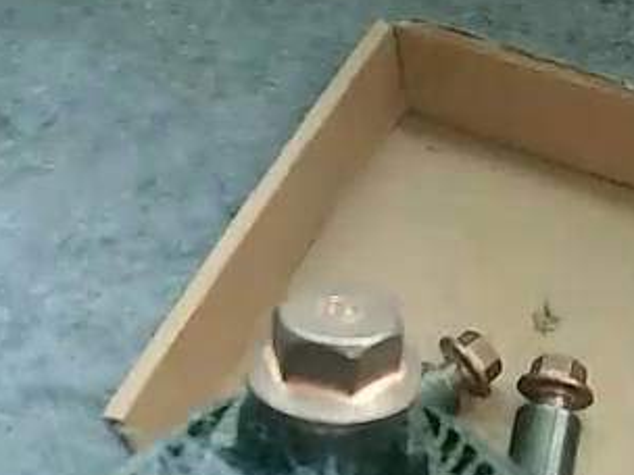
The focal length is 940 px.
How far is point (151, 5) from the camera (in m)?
0.376
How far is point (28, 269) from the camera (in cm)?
30.3
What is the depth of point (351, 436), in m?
0.106
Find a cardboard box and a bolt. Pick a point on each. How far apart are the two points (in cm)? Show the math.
Cardboard box: pixel (547, 207), depth ~ 30.5 cm
Bolt: pixel (555, 376), depth ~ 25.0 cm
Difference in the image plane ~ 4.8 cm
Depth difference = 30.5 - 25.0 = 5.5 cm
Total distance = sqrt(difference in the image plane**2 + depth difference**2) = sqrt(4.8**2 + 5.5**2) = 7.3 cm
